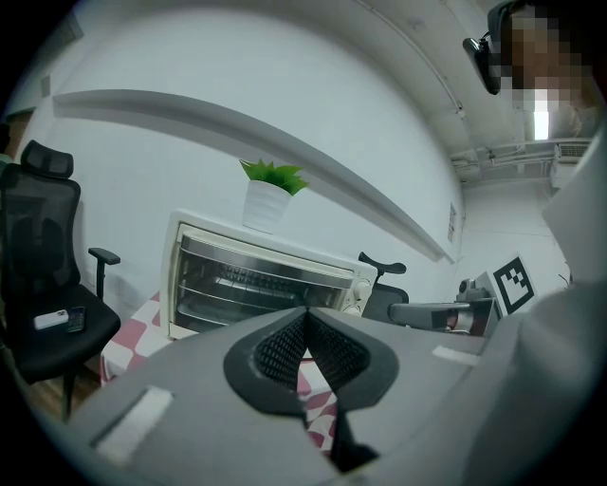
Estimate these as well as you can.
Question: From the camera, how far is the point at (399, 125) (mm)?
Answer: 942 millimeters

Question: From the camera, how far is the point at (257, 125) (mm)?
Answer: 573 millimeters

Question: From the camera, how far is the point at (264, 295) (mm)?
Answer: 426 millimeters

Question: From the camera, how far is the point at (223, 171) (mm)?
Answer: 630 millimeters

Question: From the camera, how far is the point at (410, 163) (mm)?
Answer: 1002 millimeters

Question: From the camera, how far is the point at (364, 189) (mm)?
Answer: 890 millimeters

